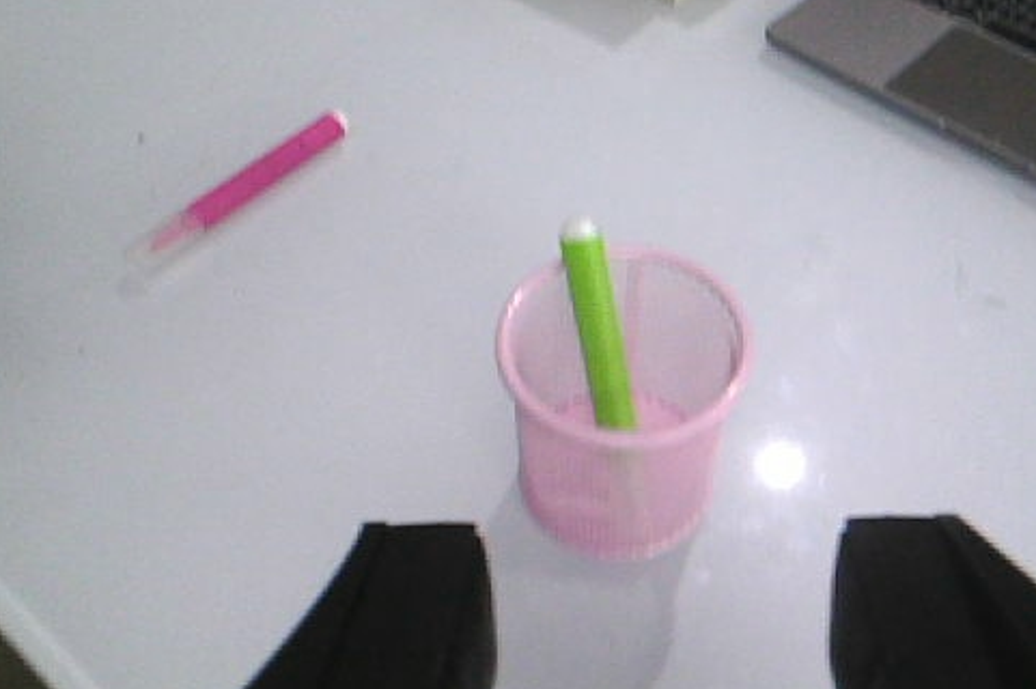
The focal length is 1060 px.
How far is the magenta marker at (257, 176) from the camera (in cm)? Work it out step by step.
True size: about 12.3 cm
Endpoints: (138, 260), (343, 116)
Size in the image = sqrt((343 - 138)^2 + (260 - 116)^2) = 251 px
Distance from the camera = focal length * true size / size in the image = 1060 * 12.3 / 251 = 51.9 cm
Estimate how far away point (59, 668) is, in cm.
38.9
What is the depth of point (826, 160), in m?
0.572
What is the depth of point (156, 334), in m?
0.482
